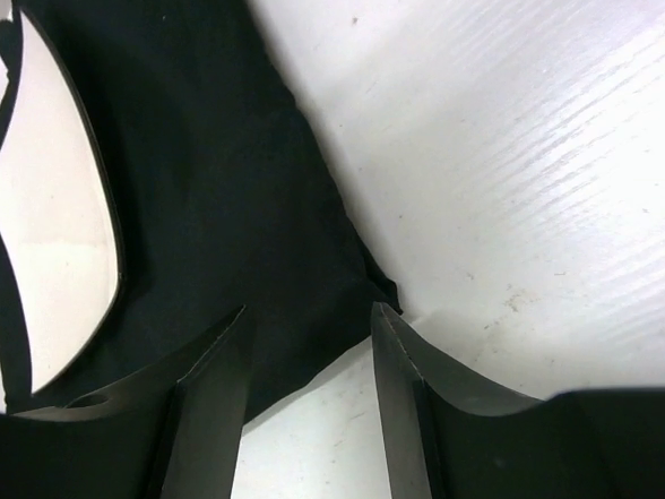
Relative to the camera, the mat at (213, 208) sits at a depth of 0.232 m.
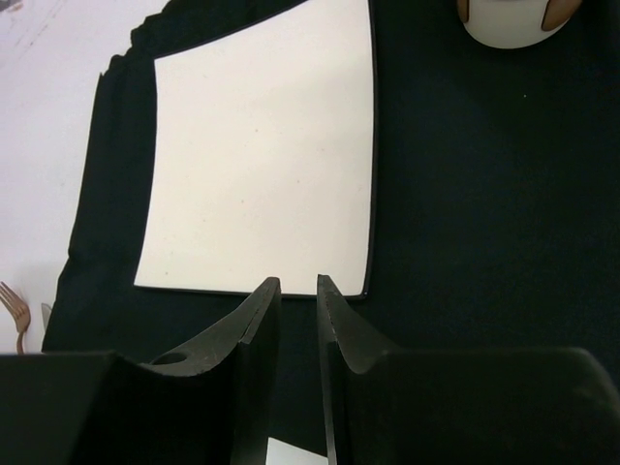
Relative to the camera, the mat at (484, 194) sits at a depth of 0.219 m.
